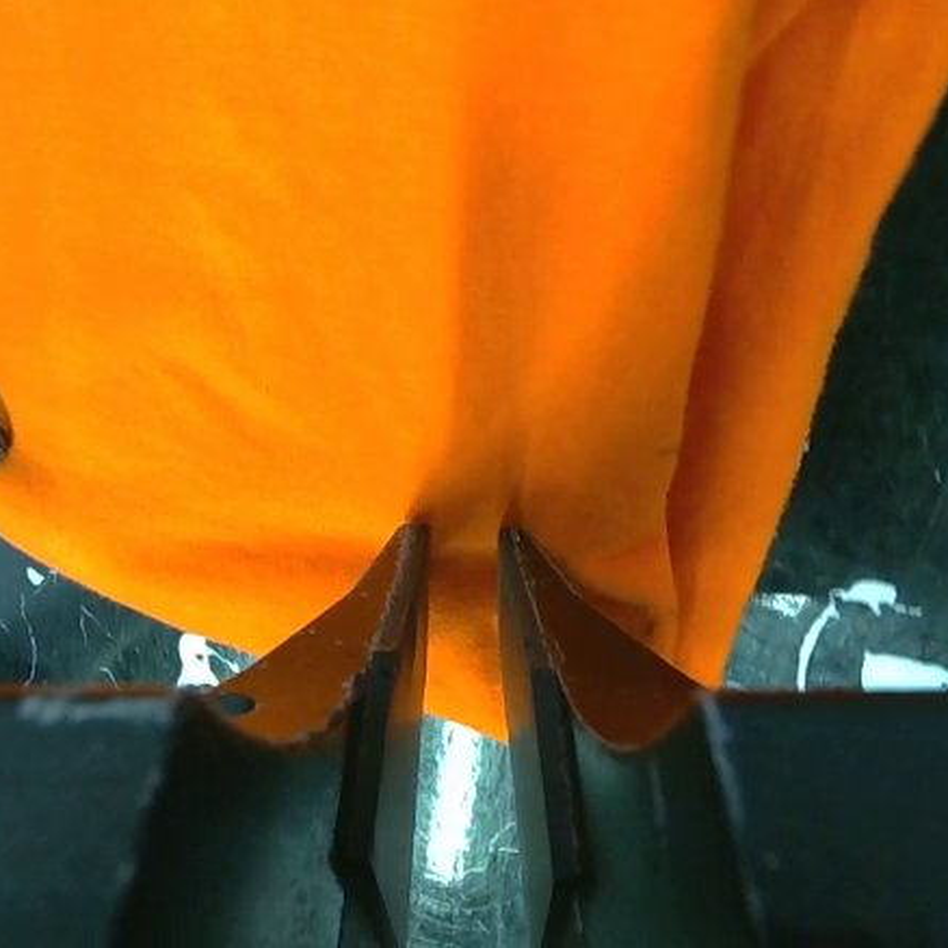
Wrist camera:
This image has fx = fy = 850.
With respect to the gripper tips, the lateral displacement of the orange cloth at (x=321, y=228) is 0.9 inches left.
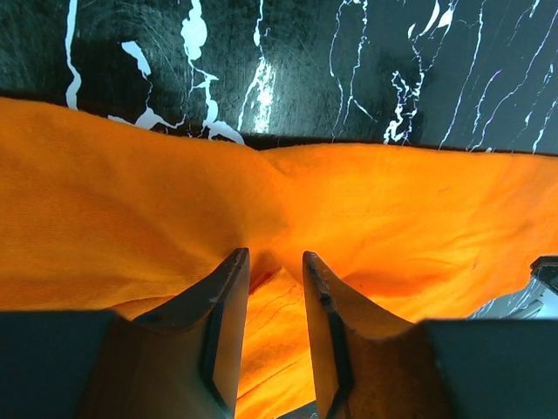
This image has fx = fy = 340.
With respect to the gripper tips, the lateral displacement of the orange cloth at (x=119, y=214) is 2.1 inches left.
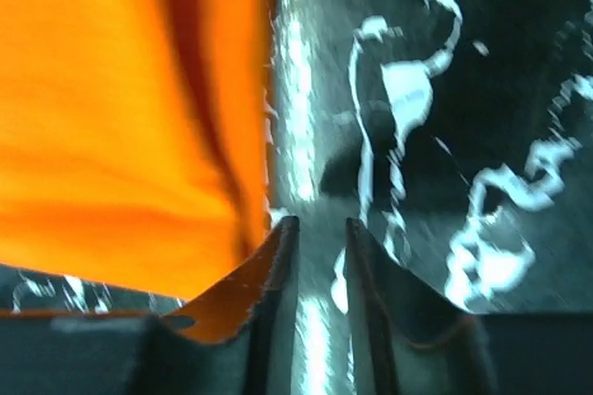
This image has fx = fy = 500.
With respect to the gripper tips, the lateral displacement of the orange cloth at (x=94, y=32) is 2.7 inches left.
